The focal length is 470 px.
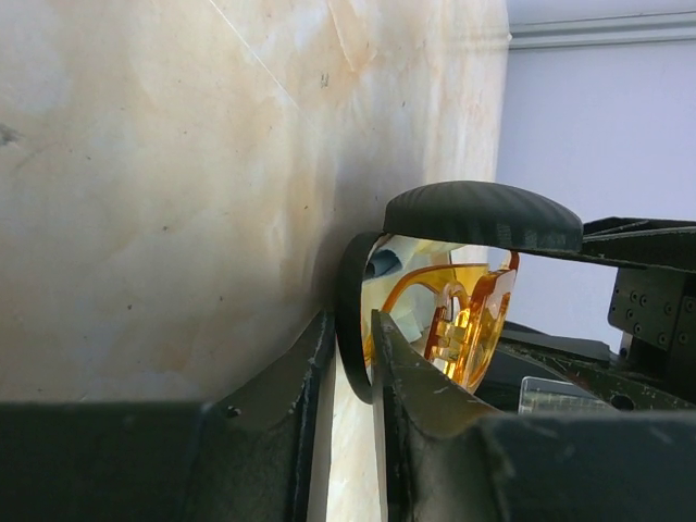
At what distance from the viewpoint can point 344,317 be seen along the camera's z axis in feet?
0.50

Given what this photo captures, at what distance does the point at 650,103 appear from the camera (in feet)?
2.08

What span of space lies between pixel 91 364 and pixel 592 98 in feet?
2.44

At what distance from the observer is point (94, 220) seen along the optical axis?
0.08 m

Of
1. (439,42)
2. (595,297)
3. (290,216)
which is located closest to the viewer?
(290,216)

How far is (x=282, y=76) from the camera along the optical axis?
12.3 cm

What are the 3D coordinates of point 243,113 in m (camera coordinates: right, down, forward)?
(-0.024, -0.034, 0.110)

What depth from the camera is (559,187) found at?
2.225ft

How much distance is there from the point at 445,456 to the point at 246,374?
0.09 meters

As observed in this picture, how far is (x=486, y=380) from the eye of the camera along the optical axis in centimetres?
44.1

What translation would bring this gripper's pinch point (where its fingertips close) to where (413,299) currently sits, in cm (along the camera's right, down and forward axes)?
(2.2, -0.5, 2.1)

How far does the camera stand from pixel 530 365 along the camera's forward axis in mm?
445

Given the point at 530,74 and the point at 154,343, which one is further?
the point at 530,74

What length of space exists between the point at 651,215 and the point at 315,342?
26.60 inches

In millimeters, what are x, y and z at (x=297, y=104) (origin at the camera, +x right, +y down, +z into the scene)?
(-14, -44, 132)

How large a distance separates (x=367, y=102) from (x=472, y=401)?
0.13 metres

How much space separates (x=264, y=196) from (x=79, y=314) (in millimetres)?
57

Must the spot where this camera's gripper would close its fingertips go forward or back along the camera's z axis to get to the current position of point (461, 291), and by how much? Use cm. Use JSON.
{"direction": "forward", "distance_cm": 2.8}

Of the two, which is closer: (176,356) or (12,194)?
(12,194)

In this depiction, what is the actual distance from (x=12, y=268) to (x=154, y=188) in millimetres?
29

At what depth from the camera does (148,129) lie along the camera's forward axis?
8.4 cm

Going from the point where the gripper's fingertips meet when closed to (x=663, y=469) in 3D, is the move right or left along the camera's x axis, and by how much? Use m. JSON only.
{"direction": "right", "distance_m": 0.019}

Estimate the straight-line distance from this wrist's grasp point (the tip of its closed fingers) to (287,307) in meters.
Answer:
0.02

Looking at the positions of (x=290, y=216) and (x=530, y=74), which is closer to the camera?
(x=290, y=216)

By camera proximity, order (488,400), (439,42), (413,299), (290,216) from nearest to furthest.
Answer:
(290,216), (413,299), (439,42), (488,400)

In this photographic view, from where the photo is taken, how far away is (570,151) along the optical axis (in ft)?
2.21

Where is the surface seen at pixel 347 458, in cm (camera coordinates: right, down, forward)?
(0.0, 8.6, 20.4)
